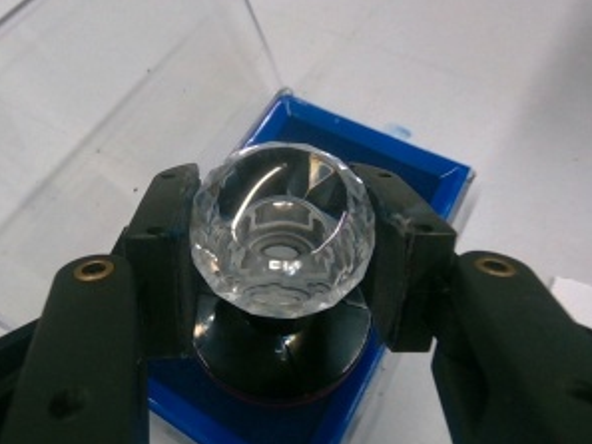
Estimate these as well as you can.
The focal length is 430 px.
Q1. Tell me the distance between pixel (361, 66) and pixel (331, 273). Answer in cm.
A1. 16.1

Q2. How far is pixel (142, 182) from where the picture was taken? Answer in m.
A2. 0.185

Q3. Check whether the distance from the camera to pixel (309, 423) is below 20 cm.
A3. yes

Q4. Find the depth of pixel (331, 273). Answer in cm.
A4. 8.7

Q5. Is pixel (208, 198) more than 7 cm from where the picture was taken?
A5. yes

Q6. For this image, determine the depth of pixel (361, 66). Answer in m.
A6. 0.221

